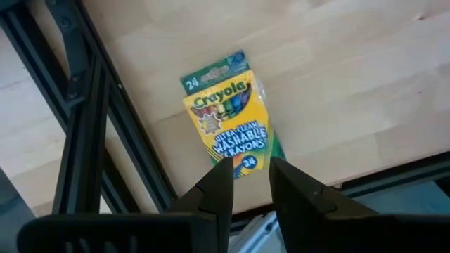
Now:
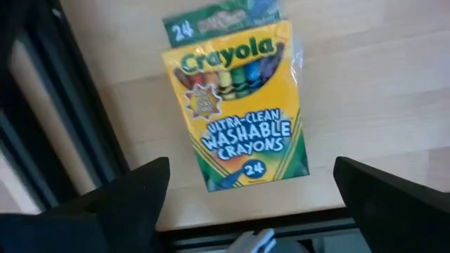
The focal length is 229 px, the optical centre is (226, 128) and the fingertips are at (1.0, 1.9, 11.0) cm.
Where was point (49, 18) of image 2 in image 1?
[117, 91]
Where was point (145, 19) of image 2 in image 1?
[169, 80]
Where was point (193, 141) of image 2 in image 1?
[207, 149]
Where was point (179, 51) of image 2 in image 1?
[192, 96]
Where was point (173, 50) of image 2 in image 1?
[188, 96]
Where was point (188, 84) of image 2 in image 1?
[199, 115]
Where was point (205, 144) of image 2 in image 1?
[215, 150]
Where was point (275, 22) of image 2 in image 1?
[244, 72]
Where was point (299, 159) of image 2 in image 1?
[277, 152]
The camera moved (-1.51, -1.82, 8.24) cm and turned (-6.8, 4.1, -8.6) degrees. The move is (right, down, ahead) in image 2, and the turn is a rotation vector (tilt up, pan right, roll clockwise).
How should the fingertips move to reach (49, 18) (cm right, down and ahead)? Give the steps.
Same point in image 1: (117, 91)
Lens distortion: small
With the camera's turn undone = (117, 91) rotated by (6.8, -4.1, 8.6) degrees = (102, 42)
Disparity in x = 102 - 49 = 53 px
Pixels from centre = 102 - 226 = -124 px
Depth = (focal length × move right - pixels from centre × move ahead) / disparity = (229 × (-1.51) - (-124) × 8.24) / 53 = (-345.79 - (-1021.76)) / 53 = 675.97 / 53 = 12.8 cm
Right of the camera ≈ -10.1 cm
Down from the camera ≈ -6.2 cm
From the fingertips = (right, down, depth) - fingertips = (-10.1, -6.2, 12.8) - (1.0, 1.9, 11.0) = (-11.1, -8.1, 1.8) cm
Between the fingers? no
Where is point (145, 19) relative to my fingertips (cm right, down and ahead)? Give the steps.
Same point in image 1: (169, 80)
Lens distortion: small
With the camera's turn undone = (169, 80) rotated by (6.8, -4.1, 8.6) degrees = (159, 40)
Disparity in y = 40 - 19 = 21 px
Pixels from centre = 40 - 128 = -88 px
Depth = (focal length × move down - pixels from centre × move ahead) / disparity = (229 × (-1.82) - (-88) × 8.24) / 21 = (-416.78 - (-725.12)) / 21 = 308.34 / 21 = 14.7 cm
Right of the camera = (x - centre x) × depth / focal length = (145 - 226) × 14.7 / 229 = -5.2 cm
Down from the camera = (y - centre y) × depth / focal length = (19 - 128) × 14.7 / 229 = -7.0 cm
From the fingertips = (right, down, depth) - fingertips = (-5.2, -7.0, 14.7) - (1.0, 1.9, 11.0) = (-6.2, -8.9, 3.7) cm
Between the fingers? no
